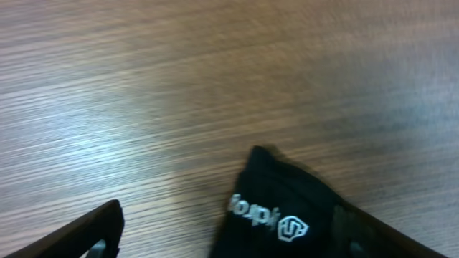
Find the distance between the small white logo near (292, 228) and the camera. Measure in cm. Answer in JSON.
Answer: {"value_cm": 13.4}
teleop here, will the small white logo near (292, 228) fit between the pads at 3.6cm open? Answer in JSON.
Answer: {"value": true}
